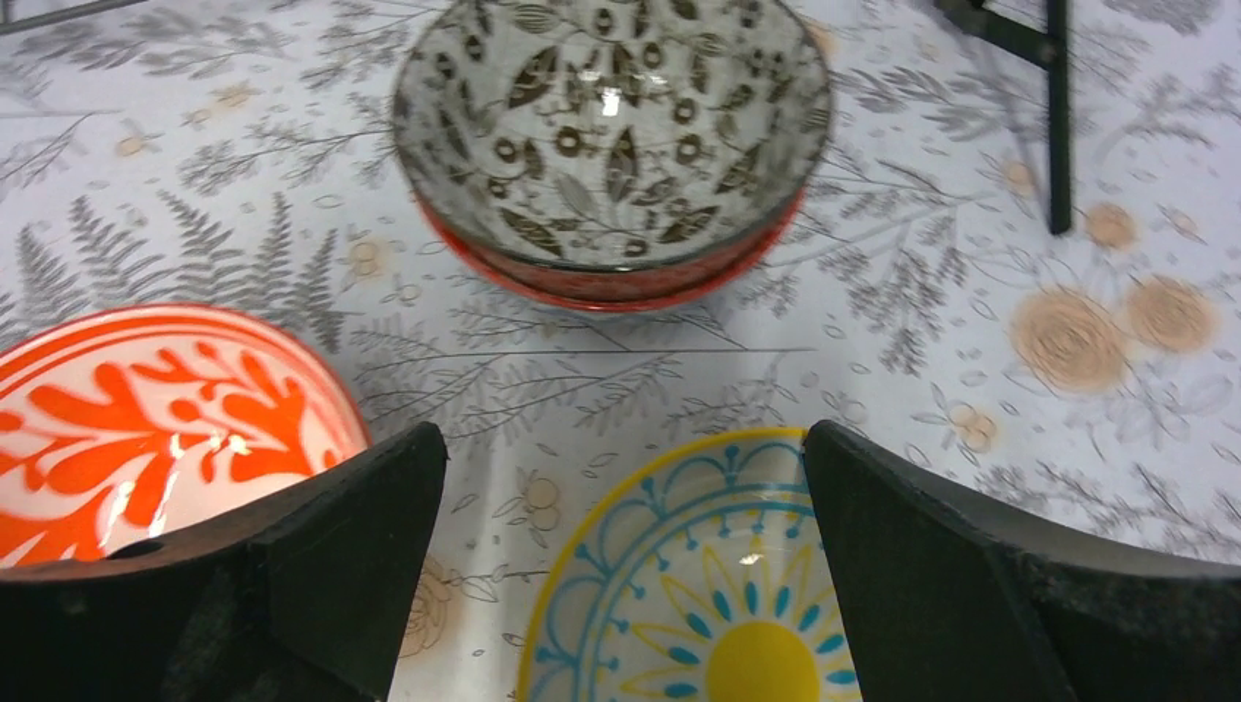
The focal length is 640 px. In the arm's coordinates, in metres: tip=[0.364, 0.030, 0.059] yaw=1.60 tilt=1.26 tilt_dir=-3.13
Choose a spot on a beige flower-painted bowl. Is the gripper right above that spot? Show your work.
Beige flower-painted bowl: at (609, 125)
Spot straight below the gripper: (620, 481)
Offset right in the image ~ -0.004 m
Offset up in the image ~ 0.118 m
Image right, in the arm's axes = (cos(yaw), sin(yaw)) = (cos(1.60), sin(1.60)) = (-0.029, 1.000)
Image up, in the arm's axes = (-sin(yaw), cos(yaw)) = (-1.000, -0.029)
Move = offset right * image right + offset up * image up = -0.004 * (-0.029, 1.000) + 0.118 * (-1.000, -0.029) = (-0.118, -0.007) m
Target = tip + move = (0.364, 0.030) + (-0.118, -0.007) = (0.246, 0.023) m
Distance to move = sqrt((-0.118)**2 + (-0.007)**2) = 0.118 m
Lined up (within 0.02 m)? 0.118 >= 0.02, so no
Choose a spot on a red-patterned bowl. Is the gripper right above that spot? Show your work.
Red-patterned bowl: at (174, 408)
Spot straight below the gripper: (620, 481)
Offset right in the image ~ -0.125 m
Offset up in the image ~ 0.014 m
Image right, in the arm's axes = (cos(yaw), sin(yaw)) = (cos(1.60), sin(1.60)) = (-0.029, 1.000)
Image up, in the arm's axes = (-sin(yaw), cos(yaw)) = (-1.000, -0.029)
Move = offset right * image right + offset up * image up = -0.125 * (-0.029, 1.000) + 0.014 * (-1.000, -0.029) = (-0.010, -0.125) m
Target = tip + move = (0.364, 0.030) + (-0.010, -0.125) = (0.354, -0.095) m
Distance to move = sqrt((-0.010)**2 + (-0.125)**2) = 0.125 m
Lined up (within 0.02 m)? 0.125 >= 0.02, so no
